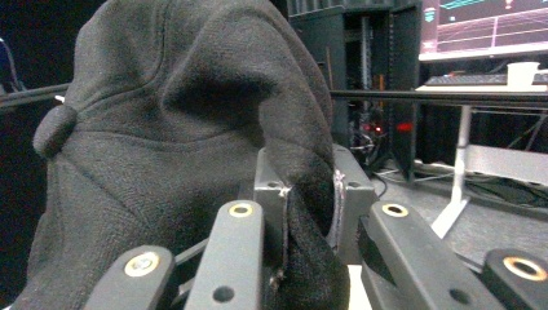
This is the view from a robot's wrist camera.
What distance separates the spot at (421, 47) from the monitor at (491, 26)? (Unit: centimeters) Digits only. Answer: 27.4
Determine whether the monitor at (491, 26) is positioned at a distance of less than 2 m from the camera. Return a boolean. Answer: True
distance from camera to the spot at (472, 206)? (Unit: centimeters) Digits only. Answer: 161.2
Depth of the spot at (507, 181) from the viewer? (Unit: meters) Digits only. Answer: 1.763
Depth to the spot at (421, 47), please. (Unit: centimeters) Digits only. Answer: 137.1
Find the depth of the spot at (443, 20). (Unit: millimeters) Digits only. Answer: 1277
